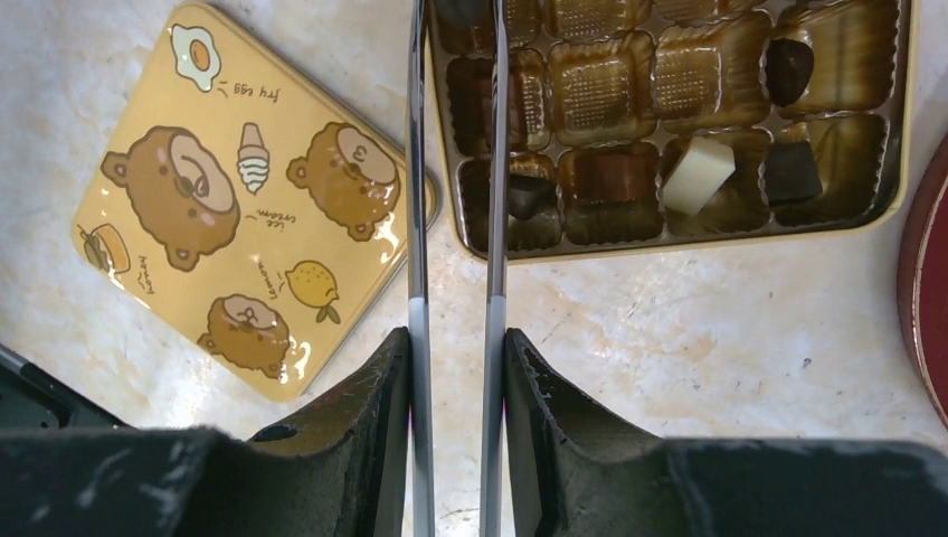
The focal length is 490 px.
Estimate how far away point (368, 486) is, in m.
0.064
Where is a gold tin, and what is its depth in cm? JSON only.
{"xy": [242, 215], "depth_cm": 28.3}
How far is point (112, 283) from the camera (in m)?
0.326
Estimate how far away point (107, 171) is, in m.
0.289
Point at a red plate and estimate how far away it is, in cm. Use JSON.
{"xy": [922, 256], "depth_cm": 21.7}
